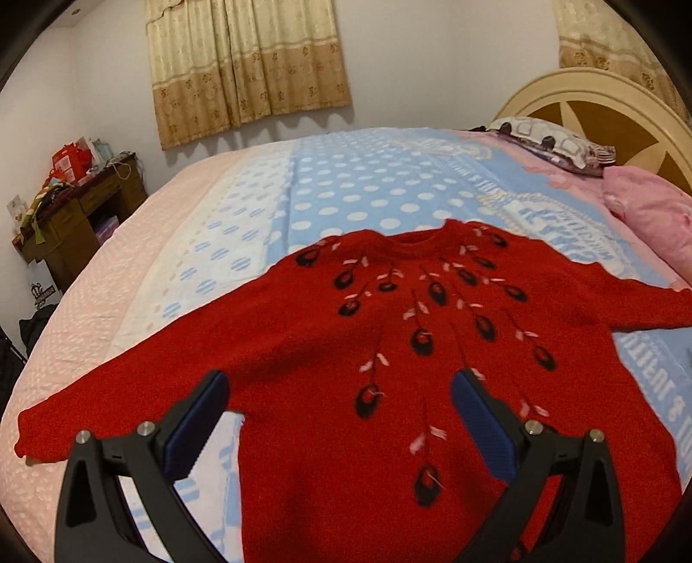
real distance the surface at <408, 269> to the surface at <369, 510>: 249 mm
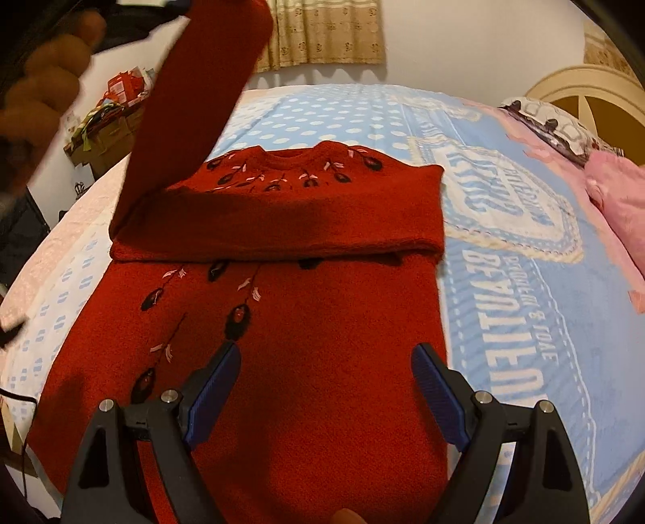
real distance the surface at <487, 329> to the surface at <169, 247>: 303 mm
